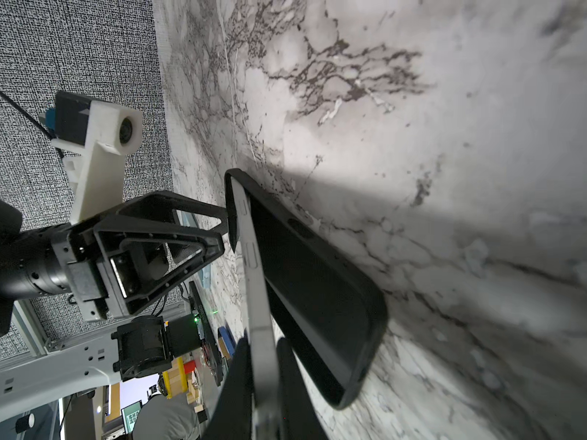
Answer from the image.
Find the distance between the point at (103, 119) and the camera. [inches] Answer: approx. 5.9 inches
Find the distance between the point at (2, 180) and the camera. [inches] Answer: approx. 17.2 inches
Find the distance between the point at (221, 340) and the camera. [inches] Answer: approx. 12.6 inches
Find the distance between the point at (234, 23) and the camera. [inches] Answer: approx. 6.3 inches
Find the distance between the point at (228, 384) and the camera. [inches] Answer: approx. 2.8 inches
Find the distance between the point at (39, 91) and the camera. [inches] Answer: approx. 16.4 inches
